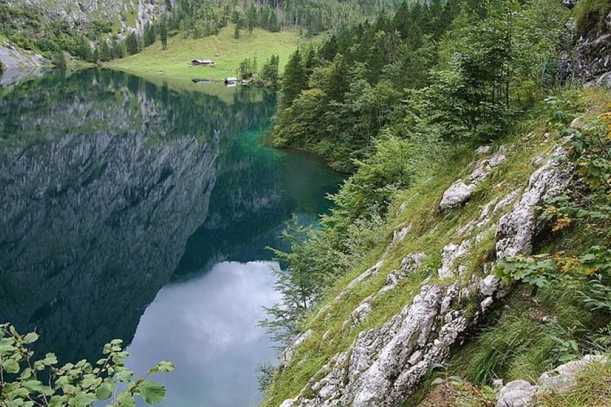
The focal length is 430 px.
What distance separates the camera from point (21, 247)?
35062mm

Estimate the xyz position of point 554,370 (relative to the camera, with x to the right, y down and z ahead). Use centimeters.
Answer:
(230, 155, 401)

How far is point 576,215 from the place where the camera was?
4.98 m

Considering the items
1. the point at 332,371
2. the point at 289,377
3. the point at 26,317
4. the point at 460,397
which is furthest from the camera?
the point at 26,317

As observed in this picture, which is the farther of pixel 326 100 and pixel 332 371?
pixel 326 100

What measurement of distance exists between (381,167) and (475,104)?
532 inches

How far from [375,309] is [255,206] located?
3783cm

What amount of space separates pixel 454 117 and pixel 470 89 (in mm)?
803

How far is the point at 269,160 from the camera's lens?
2254 inches

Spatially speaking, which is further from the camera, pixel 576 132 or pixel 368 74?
pixel 368 74

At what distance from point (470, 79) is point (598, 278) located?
770cm

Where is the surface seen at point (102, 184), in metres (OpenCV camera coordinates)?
(-24.39, -2.24, 51.97)

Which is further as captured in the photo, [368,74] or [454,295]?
[368,74]

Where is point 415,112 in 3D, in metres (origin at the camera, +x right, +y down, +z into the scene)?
(9.85, -8.21, 38.94)

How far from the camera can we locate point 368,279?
11133 mm

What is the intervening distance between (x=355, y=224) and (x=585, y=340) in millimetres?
16913

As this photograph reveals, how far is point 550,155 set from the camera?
684 centimetres

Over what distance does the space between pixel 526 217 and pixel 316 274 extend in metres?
13.6

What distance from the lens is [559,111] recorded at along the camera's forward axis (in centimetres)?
508

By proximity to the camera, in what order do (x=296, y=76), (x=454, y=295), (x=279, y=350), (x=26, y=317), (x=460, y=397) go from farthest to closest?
(x=296, y=76) → (x=26, y=317) → (x=279, y=350) → (x=454, y=295) → (x=460, y=397)

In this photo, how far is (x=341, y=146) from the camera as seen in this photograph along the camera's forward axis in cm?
5356

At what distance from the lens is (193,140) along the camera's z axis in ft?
238

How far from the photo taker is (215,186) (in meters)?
52.6
